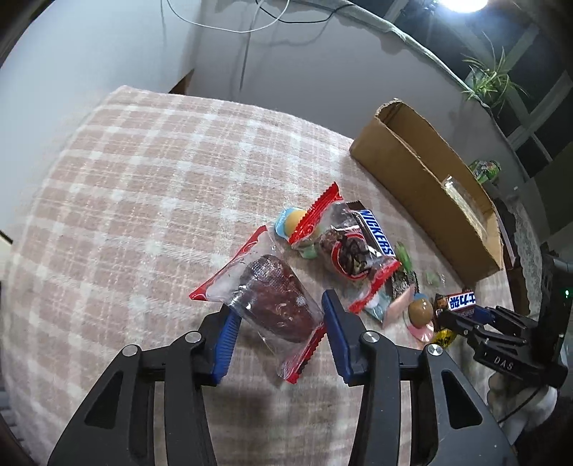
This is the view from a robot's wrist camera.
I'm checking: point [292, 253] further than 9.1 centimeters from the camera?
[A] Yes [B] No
[A] Yes
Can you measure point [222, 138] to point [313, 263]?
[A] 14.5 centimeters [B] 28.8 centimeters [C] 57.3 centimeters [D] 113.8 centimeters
[A] 14.5 centimeters
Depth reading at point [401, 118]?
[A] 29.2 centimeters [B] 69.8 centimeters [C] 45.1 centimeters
[A] 29.2 centimeters
